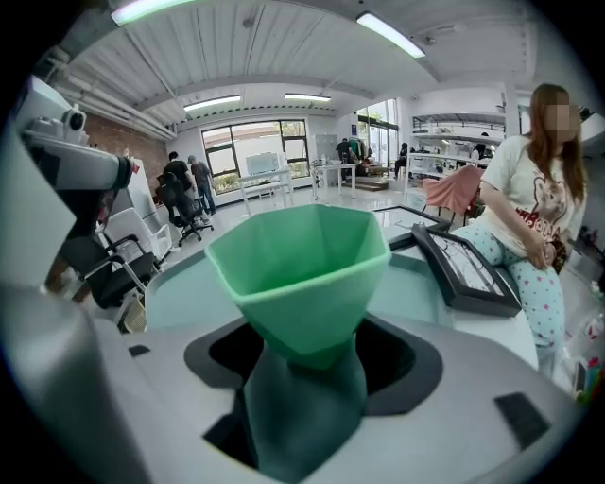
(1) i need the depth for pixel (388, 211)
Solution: 0.32 m
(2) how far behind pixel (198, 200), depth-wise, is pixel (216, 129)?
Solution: 1.22 m
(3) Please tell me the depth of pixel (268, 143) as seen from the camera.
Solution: 4.00 m
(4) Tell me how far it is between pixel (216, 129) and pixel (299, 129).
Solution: 2.65 m
